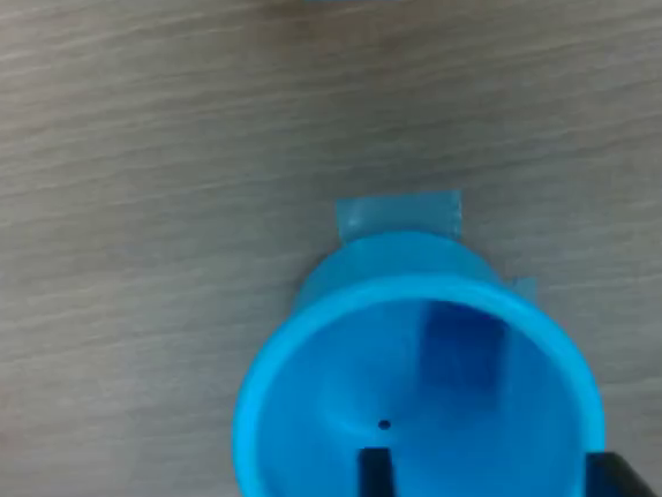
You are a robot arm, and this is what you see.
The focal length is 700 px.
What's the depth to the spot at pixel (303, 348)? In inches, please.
9.5

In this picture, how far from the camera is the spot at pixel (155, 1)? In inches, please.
9.1

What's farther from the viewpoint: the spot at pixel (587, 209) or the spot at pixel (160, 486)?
spot at pixel (160, 486)

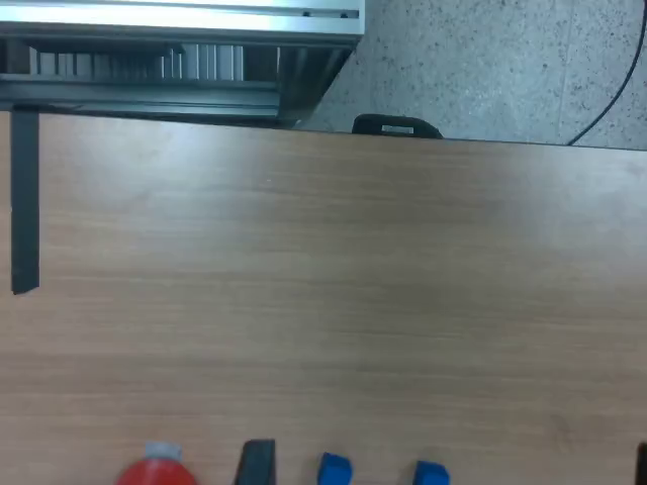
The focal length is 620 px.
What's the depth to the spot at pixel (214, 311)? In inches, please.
22.2

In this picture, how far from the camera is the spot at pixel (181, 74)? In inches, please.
42.7

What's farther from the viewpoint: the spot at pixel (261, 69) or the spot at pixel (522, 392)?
spot at pixel (261, 69)

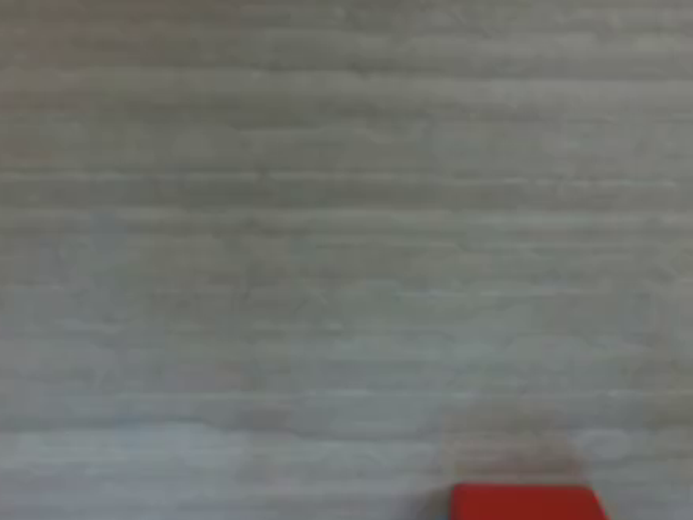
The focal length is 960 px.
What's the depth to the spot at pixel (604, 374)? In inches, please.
6.4

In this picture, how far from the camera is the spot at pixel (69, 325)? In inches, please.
6.1

